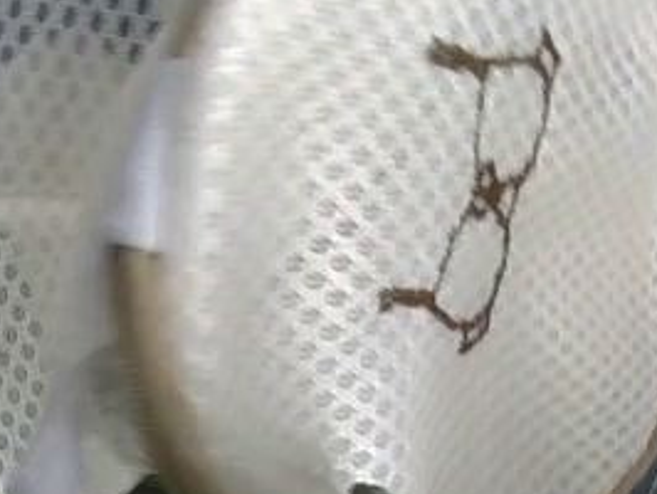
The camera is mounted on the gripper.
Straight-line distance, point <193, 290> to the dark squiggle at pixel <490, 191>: 60 mm.
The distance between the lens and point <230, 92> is 129 mm.
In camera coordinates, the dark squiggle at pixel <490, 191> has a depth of 165 mm.
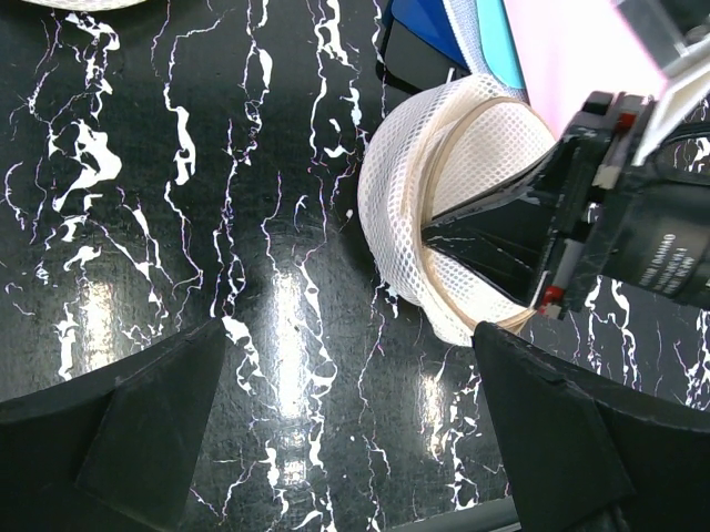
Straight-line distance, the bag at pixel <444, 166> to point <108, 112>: 219 mm.
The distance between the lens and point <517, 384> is 108 mm.
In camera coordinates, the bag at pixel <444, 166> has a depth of 282 mm.
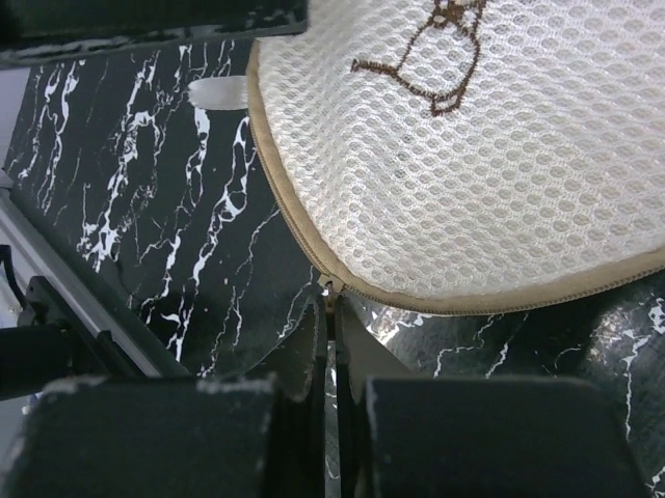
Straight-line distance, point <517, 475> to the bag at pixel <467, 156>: 102 mm.
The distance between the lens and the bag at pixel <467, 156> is 118 mm.
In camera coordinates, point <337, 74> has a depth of 130 mm.
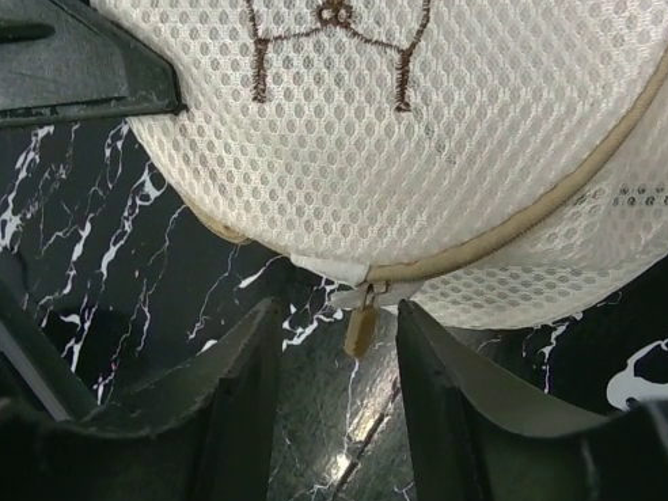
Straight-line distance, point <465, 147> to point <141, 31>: 93 mm.
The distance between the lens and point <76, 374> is 345 mm.
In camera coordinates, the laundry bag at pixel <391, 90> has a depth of 137 mm.
